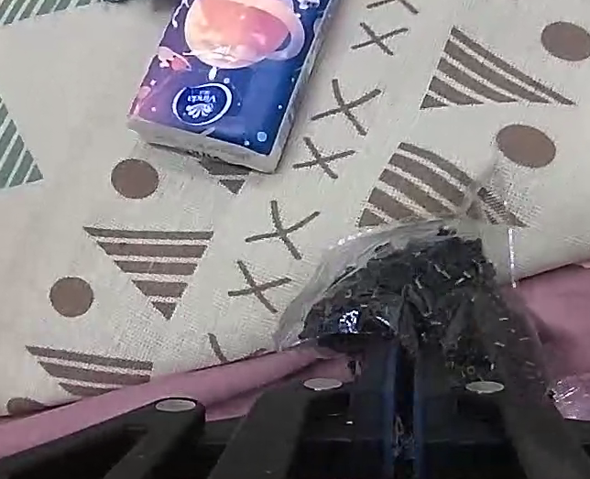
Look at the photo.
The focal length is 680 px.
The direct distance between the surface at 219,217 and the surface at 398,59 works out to 78 mm.
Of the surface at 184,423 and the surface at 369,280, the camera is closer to the surface at 184,423.
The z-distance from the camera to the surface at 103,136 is 237 mm.
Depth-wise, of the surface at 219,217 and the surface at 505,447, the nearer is the surface at 505,447.
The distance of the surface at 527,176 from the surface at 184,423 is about 139 mm.
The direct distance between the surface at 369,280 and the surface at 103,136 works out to 138 mm.
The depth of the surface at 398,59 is 216 mm.
